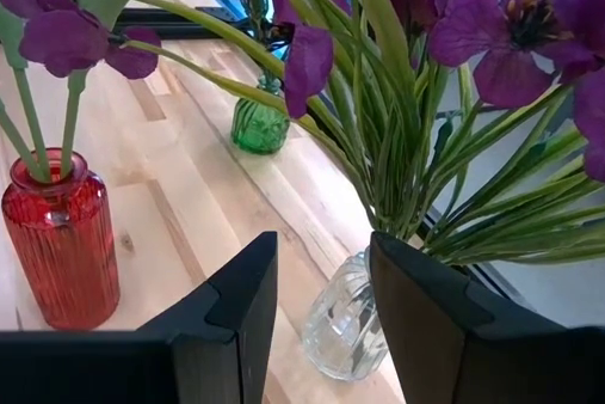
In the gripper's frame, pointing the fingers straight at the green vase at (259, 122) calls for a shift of 5.3 cm to the left and 3.2 cm down.
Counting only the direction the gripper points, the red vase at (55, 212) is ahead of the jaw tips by 9.3 cm.
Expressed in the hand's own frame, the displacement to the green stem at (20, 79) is 14.1 cm to the left, 3.9 cm up and 9.1 cm forward.
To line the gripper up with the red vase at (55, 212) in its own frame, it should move 14.1 cm to the left and 3.1 cm down.
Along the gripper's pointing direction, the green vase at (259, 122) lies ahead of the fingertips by 33.8 cm.
